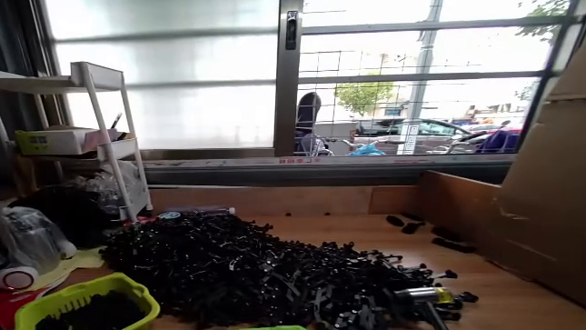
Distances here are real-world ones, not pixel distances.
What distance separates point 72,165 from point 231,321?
85.1 cm

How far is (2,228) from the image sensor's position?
1.427 ft

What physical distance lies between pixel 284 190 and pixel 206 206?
274mm

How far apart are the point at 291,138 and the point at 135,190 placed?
1.734ft

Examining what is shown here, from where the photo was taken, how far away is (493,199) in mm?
778

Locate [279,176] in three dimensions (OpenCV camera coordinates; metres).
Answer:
(-0.049, 0.052, 0.968)

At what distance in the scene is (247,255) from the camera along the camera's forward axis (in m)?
0.53

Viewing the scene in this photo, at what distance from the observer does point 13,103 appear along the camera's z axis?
2.302 ft

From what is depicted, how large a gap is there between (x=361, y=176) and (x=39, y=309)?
0.97 metres

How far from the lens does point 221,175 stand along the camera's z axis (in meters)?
0.94

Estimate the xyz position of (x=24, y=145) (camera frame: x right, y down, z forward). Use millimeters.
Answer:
(-648, -76, 585)

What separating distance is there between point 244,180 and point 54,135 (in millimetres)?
564

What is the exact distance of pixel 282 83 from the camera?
908mm

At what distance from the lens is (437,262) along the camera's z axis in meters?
0.66

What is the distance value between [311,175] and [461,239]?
18.17 inches

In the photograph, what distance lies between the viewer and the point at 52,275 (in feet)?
1.54

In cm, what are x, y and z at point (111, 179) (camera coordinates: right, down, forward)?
(-50.0, 4.3, 71.0)

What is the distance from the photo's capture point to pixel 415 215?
1.06 m
